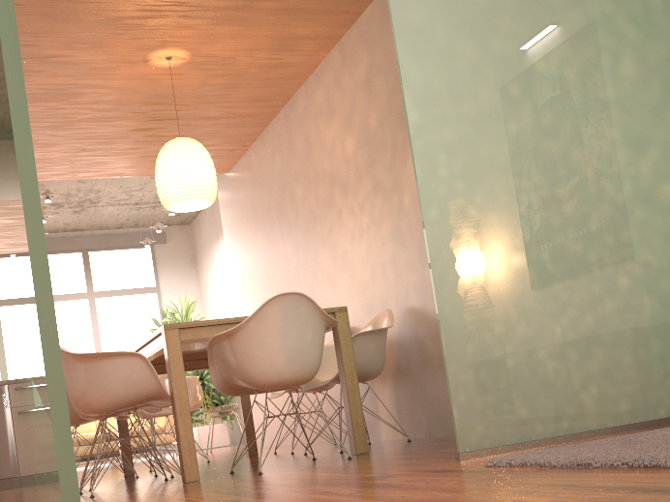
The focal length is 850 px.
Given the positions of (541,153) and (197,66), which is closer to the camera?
(541,153)

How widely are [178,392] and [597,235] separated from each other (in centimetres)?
210

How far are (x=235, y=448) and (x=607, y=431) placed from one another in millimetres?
6529

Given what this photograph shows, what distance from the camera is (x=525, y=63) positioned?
12.0ft

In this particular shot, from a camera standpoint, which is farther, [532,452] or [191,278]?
[191,278]

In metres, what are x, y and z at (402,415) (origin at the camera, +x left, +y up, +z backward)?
(-0.45, -1.10, -5.67)

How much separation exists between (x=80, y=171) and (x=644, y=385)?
5.89m

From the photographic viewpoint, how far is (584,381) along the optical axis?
343cm

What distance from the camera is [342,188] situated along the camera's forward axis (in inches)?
249

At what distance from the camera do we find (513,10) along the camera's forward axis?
3.69 m

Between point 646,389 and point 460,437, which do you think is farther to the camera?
point 646,389

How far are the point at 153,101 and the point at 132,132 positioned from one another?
26.4 inches

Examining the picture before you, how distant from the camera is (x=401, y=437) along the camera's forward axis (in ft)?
18.7

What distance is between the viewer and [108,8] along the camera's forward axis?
17.2 feet

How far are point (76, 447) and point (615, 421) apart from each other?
7981 millimetres

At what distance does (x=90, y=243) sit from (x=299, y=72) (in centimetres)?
680

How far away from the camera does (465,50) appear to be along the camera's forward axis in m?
3.56

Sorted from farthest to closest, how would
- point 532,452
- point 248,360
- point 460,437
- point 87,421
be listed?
point 87,421 > point 248,360 > point 460,437 > point 532,452

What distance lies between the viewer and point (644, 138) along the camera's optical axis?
150 inches

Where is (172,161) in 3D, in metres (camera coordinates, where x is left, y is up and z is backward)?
(1.06, 0.58, -5.68)

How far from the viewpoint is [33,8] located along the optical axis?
5.07 m

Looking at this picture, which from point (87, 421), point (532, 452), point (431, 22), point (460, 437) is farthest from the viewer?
point (87, 421)

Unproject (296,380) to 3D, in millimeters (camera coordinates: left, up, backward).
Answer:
(191, -649, -4256)
